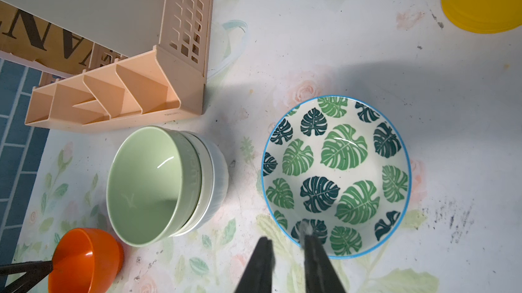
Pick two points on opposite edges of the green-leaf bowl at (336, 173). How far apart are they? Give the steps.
True size ≈ 12.4 cm
Opposite edges: (265, 147), (408, 204)
Apparent size = √((408 - 265)² + (204 - 147)²) = 154 px
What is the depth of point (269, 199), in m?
0.191
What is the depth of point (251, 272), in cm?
7.1
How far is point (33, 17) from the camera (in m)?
0.313
